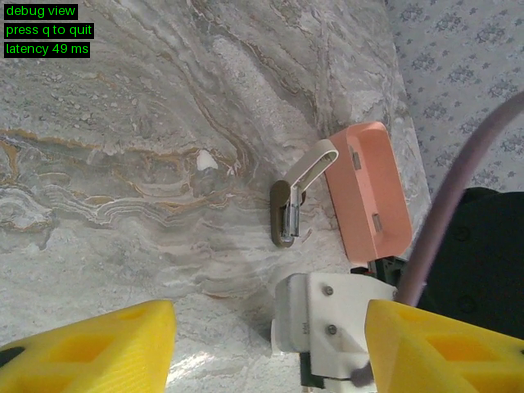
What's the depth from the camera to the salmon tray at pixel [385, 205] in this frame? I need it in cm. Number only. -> 48.3
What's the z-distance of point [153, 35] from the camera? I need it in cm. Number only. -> 25.7
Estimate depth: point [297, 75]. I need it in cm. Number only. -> 39.9
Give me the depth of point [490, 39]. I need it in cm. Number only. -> 64.1
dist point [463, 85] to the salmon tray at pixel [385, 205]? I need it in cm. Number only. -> 40.1
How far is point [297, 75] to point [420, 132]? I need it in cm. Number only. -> 47.5
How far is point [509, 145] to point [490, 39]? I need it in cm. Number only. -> 21.6
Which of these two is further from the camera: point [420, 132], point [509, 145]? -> point [420, 132]
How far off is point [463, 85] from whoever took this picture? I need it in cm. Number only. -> 67.9
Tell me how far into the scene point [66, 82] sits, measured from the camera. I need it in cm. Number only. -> 20.4
